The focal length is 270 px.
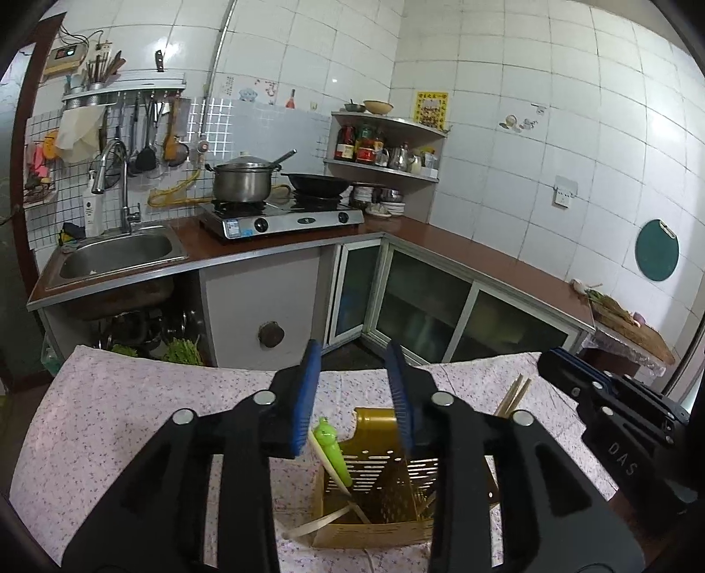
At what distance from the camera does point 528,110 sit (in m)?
1.138

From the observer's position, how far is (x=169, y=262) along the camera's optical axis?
68.9 centimetres

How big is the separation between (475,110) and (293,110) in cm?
113.8

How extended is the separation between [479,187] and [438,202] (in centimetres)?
31.8

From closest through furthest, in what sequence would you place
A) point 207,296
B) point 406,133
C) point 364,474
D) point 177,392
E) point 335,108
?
point 364,474, point 177,392, point 207,296, point 335,108, point 406,133

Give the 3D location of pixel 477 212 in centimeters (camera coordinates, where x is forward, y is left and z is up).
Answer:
(156.3, -79.3, 43.7)

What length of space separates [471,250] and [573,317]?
2.245 ft

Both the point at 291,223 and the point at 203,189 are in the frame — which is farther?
the point at 203,189

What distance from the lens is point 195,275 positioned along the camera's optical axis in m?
0.797

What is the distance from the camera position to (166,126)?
2.756ft

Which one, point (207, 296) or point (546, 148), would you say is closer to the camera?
point (207, 296)

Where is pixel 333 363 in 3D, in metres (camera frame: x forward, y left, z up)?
(1.485, 0.105, -0.460)

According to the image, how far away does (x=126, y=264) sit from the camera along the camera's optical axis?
70.4cm

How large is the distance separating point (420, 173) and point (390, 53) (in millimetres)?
1096

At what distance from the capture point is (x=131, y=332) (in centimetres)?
88.4

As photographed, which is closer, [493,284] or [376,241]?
[493,284]

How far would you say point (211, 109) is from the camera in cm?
98.5

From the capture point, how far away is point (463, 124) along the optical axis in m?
1.461

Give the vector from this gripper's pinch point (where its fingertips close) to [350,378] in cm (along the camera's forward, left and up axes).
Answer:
(31.3, 0.3, -13.0)

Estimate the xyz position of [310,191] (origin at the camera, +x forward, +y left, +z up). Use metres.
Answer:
(1.225, 0.198, 0.426)

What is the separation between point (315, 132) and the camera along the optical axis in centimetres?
149.4

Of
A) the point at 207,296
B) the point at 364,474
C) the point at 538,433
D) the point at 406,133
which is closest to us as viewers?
the point at 538,433

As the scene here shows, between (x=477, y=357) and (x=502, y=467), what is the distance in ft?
4.252

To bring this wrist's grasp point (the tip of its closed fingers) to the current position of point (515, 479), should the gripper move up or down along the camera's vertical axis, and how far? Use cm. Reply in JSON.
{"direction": "down", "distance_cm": 1.9}

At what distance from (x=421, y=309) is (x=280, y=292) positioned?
2.370ft

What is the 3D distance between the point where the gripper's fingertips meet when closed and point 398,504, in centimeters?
18.8

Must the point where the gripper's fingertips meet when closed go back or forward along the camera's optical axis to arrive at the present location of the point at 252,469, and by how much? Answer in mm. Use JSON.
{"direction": "back", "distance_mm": 78}
